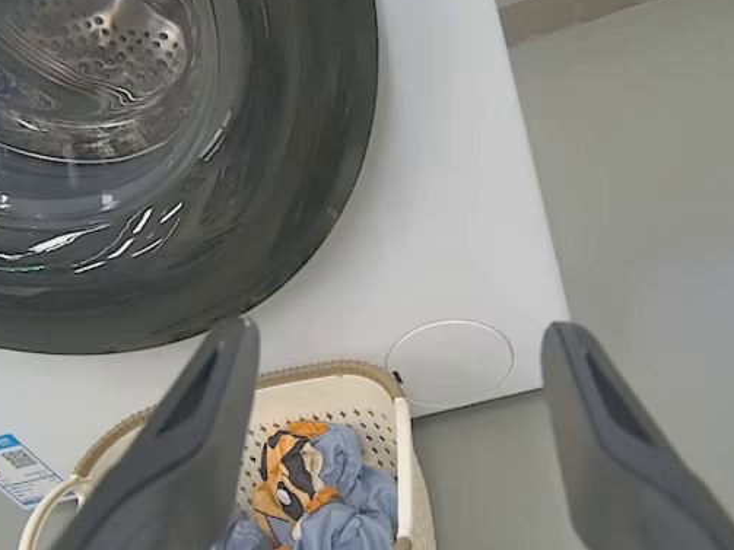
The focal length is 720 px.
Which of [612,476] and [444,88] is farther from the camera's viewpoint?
[444,88]

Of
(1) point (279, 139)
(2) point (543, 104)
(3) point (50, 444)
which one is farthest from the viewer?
(2) point (543, 104)

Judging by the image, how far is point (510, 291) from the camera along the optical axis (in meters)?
0.55

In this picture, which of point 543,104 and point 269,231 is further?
point 543,104

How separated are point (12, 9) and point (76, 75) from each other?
56 mm

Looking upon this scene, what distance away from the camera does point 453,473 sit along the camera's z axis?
24.18 inches

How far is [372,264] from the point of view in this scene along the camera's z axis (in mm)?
532

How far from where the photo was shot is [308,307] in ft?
1.83

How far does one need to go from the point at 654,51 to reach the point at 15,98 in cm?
85.3

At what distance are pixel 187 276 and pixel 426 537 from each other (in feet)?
0.76

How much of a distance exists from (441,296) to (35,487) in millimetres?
437

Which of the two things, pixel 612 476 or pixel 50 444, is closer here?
pixel 612 476

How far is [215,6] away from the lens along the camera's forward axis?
42.0 centimetres

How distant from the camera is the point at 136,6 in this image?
449 millimetres

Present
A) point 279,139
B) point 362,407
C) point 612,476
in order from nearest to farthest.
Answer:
point 612,476 < point 279,139 < point 362,407

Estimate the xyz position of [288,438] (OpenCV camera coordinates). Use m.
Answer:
(-0.061, 0.128, 0.582)

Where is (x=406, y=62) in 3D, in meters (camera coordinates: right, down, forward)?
(0.024, -0.129, 0.432)

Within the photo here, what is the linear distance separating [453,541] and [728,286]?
33.8cm

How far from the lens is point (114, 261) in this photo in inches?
19.67

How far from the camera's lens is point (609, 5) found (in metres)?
1.12

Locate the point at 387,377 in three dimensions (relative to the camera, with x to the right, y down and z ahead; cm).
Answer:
(1.5, 7.3, 53.0)

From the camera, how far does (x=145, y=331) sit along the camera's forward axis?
52.7 centimetres
